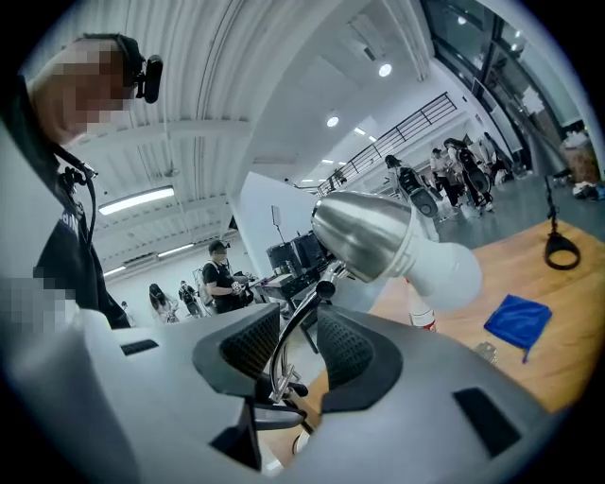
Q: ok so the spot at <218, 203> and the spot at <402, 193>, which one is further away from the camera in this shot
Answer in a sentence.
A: Of the spot at <218, 203> and the spot at <402, 193>, the one with the larger depth is the spot at <218, 203>.
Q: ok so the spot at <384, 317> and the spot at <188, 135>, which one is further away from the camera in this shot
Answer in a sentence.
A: Of the spot at <384, 317> and the spot at <188, 135>, the one with the larger depth is the spot at <188, 135>.
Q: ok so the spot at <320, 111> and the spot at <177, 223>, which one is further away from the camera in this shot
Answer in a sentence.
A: Of the spot at <320, 111> and the spot at <177, 223>, the one with the larger depth is the spot at <320, 111>.
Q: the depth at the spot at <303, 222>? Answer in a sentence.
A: The spot at <303, 222> sits 4.38 m from the camera.
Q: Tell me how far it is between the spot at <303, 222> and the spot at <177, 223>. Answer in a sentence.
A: The spot at <303, 222> and the spot at <177, 223> are 3.59 m apart.
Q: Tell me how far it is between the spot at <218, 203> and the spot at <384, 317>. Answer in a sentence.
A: A string stretched from the spot at <218, 203> to the spot at <384, 317> would measure 3.54 m.
